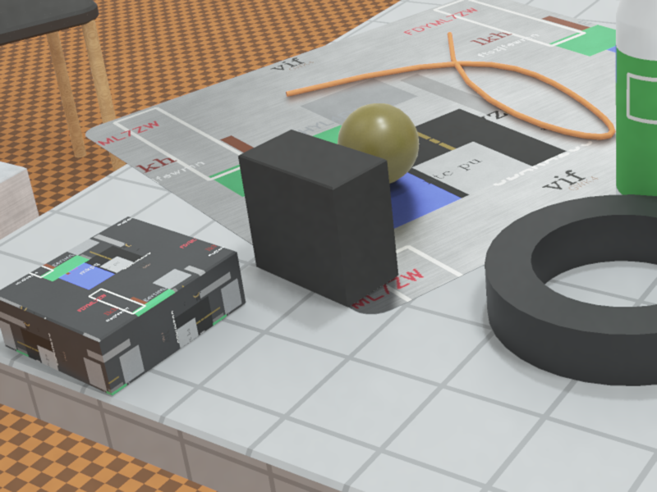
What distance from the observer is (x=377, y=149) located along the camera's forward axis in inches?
24.47

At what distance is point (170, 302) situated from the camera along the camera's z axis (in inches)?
20.46

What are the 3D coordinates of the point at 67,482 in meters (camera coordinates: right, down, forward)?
(-0.392, 0.356, 1.841)

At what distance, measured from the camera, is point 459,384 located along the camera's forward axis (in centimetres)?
48.6

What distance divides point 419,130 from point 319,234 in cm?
18.7

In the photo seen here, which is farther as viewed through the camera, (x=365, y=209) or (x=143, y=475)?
(x=143, y=475)

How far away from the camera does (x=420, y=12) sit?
0.884 m

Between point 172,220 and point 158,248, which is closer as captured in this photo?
point 158,248

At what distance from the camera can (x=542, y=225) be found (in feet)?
1.779

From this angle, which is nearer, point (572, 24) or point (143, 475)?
point (572, 24)

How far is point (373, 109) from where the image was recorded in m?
0.629

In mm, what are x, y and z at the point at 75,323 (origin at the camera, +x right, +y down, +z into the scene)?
(-105, 32, 506)

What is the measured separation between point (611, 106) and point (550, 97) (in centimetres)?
3.8

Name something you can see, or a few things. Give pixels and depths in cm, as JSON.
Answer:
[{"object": "box", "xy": [120, 302], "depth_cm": 51.6}]

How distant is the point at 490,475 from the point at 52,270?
0.224m

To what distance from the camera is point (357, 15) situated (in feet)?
11.741

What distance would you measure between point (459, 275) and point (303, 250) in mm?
72

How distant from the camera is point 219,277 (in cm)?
54.0
